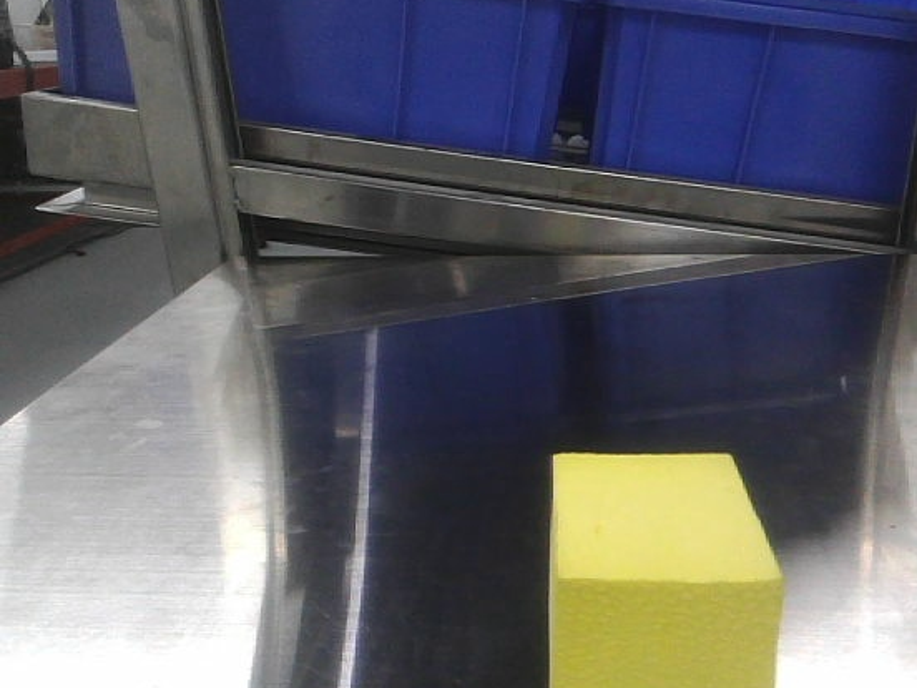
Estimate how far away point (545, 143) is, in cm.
75.8
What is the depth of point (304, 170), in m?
0.717
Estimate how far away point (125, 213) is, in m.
0.766
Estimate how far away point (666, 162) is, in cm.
74.0
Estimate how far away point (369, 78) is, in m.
0.725
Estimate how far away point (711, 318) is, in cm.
78.6
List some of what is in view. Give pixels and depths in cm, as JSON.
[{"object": "stainless steel shelf frame", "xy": [319, 233], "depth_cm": 76.9}]
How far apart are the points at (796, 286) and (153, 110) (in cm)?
58.1
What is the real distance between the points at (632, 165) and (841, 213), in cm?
19.0
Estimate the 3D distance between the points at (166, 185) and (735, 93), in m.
0.494
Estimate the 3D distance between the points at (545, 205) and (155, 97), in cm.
32.7
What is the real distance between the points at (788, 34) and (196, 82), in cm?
48.8
